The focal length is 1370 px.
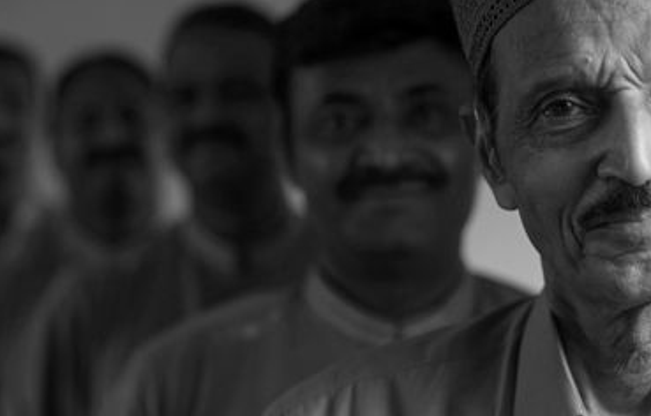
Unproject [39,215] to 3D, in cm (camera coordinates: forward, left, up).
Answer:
(225, 46, -1)

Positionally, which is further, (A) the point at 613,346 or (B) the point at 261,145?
(B) the point at 261,145

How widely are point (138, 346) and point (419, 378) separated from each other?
71cm

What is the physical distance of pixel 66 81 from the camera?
6.45ft

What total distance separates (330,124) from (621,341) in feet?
1.28

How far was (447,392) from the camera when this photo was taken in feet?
2.89

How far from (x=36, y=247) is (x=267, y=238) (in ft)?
2.47

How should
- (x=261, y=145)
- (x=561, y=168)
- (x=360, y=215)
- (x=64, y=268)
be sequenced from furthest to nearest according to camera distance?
1. (x=64, y=268)
2. (x=261, y=145)
3. (x=360, y=215)
4. (x=561, y=168)

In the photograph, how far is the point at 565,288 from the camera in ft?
2.74

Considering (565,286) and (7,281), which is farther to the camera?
(7,281)

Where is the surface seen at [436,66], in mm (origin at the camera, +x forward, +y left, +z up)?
(1108, -90, 116)

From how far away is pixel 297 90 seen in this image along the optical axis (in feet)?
3.84

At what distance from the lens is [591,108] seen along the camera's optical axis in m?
0.79

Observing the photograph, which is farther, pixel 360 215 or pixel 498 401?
pixel 360 215

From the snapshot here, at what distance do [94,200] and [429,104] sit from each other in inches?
39.0

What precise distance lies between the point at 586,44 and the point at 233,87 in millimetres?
782

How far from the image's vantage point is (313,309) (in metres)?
1.22

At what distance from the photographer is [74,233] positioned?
6.80ft

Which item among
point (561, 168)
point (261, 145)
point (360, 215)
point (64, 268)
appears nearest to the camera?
point (561, 168)

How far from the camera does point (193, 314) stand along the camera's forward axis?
1516 mm

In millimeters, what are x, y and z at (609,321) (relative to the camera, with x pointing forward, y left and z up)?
(819, -172, -69)

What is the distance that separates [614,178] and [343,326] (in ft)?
1.51

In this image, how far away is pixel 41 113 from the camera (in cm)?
231
